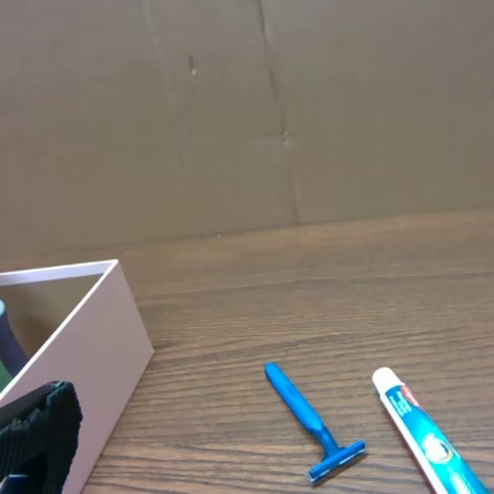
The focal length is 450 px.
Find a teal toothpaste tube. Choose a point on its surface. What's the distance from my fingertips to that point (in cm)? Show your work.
Where the fingertips would meet: at (283, 408), depth ≈ 9.5 cm
Teal toothpaste tube: at (448, 472), depth ≈ 25.0 cm
Forward = object depth − fingertip depth = 25.0 − 9.5 = 15.5 cm
Right of the fingertips ≈ 9.3 cm
Down from the fingertips ≈ 9.4 cm
Straight-line distance = √(forward² + right² + down²) = √(15.5² + 9.3² + 9.4²) = 20.4 cm
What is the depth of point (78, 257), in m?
0.692
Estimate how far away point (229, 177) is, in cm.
62.5
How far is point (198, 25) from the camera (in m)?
0.539
